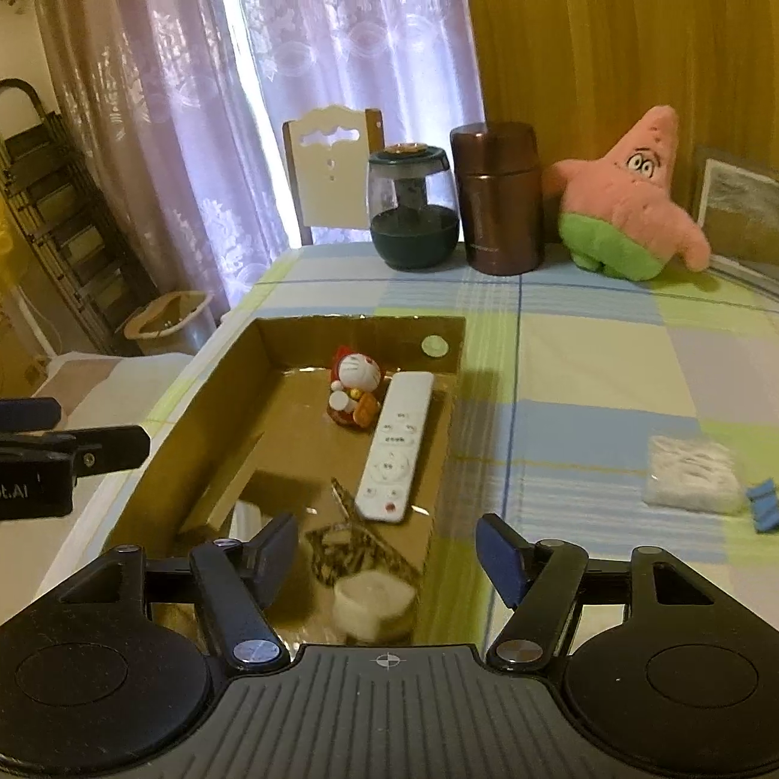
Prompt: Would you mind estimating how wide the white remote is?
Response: It measures about 3.9 cm.

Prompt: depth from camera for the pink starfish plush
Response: Maybe 42.0 cm.

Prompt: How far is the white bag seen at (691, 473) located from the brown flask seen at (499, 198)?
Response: Estimated: 38.7 cm.

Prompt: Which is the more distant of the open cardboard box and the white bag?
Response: The open cardboard box is farther.

